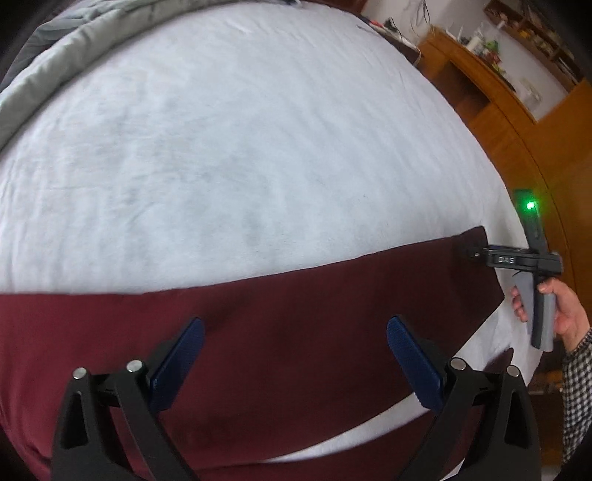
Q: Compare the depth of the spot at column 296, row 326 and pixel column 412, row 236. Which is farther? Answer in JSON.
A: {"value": "pixel column 412, row 236"}
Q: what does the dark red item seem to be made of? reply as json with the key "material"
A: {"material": "fabric"}
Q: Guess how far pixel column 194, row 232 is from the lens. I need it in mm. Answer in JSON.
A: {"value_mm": 223}
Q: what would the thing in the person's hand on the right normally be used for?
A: gripping and picking things up
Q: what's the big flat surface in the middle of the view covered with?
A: it's covered with a white sheet or cloth.
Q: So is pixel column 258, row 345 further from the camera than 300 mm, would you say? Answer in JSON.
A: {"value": false}
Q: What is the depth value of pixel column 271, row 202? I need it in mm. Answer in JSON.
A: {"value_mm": 254}
